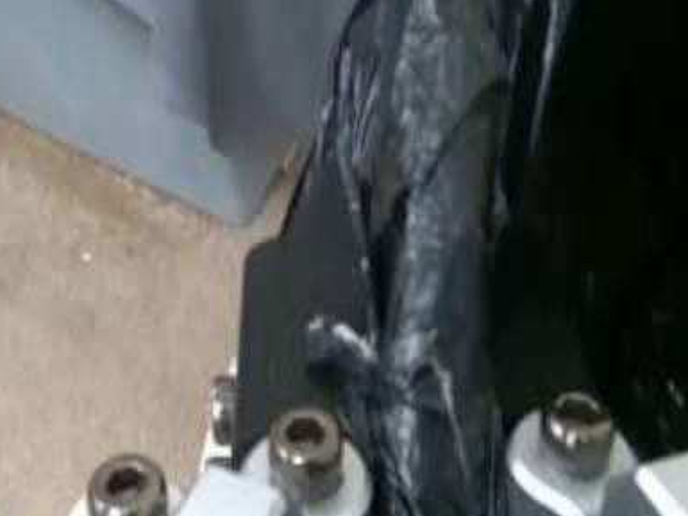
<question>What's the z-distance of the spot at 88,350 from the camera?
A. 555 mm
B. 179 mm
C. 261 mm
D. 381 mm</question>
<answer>A</answer>
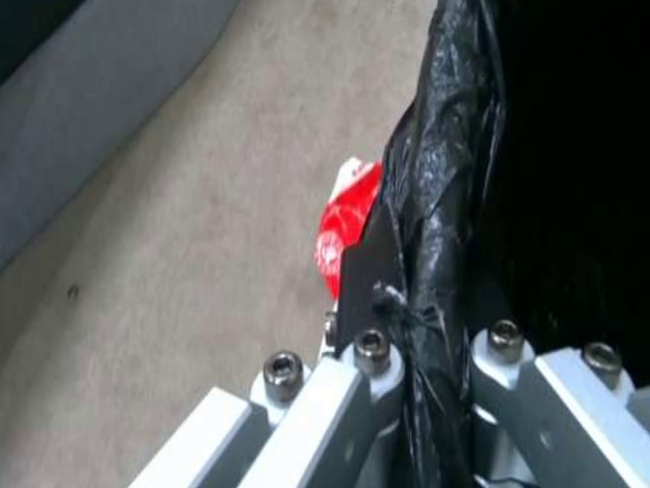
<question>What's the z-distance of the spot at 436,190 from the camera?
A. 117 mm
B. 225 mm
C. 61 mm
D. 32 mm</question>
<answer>A</answer>
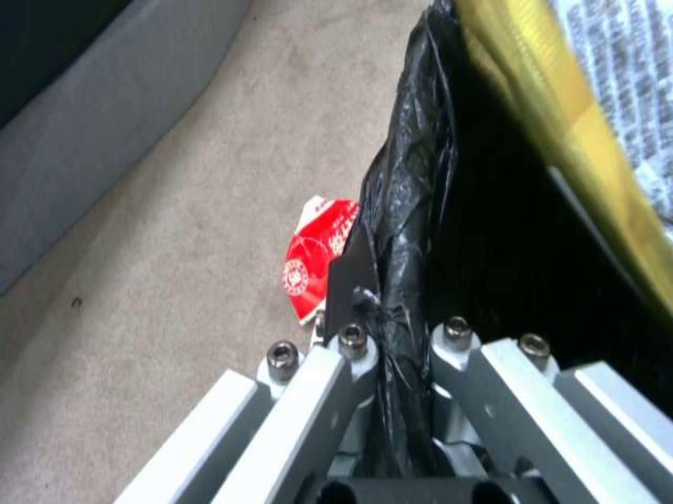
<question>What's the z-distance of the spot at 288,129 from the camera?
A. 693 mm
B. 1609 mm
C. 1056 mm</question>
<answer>A</answer>
